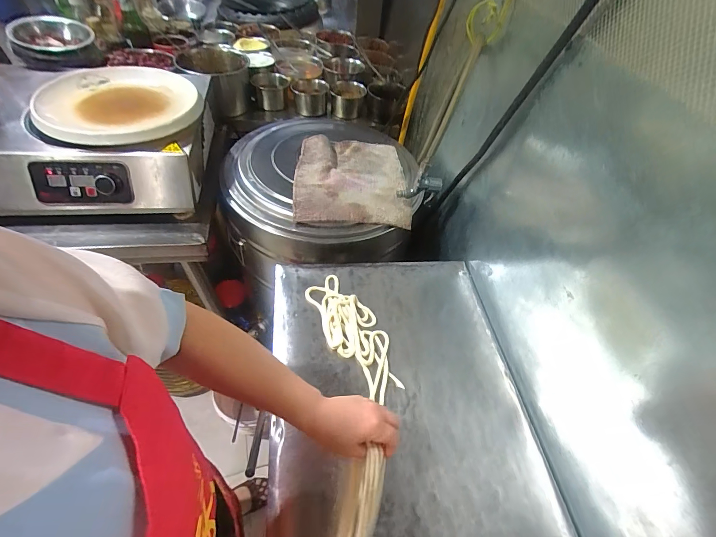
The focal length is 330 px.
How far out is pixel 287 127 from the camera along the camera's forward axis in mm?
934

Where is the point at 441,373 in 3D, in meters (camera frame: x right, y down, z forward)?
(0.138, 0.173, 0.552)

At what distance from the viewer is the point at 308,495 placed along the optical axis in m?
0.43

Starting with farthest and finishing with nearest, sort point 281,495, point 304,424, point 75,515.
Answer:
point 281,495
point 304,424
point 75,515

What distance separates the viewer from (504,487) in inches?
17.99

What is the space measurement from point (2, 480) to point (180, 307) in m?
0.20

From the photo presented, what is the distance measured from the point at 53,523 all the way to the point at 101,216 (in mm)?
654

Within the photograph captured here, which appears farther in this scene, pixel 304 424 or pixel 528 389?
pixel 528 389

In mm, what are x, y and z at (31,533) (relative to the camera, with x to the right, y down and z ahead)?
(-153, 124, 156)

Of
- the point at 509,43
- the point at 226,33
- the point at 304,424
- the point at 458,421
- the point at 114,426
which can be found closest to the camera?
the point at 114,426

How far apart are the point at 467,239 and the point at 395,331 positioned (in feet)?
0.94

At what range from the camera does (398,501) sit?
438 mm

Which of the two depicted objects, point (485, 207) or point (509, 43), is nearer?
point (509, 43)

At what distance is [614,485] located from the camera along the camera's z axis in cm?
55.4

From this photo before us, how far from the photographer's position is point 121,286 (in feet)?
0.93

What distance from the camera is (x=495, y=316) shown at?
0.63 m

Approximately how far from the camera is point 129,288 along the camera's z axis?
0.940 ft

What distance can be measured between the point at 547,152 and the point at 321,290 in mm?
501

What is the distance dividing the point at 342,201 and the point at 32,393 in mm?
587

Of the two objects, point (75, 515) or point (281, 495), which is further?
point (281, 495)

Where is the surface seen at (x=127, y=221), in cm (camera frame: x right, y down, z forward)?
(-46.9, -9.5, 67.9)

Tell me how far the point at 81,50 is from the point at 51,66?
0.11m

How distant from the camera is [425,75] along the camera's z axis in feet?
2.90
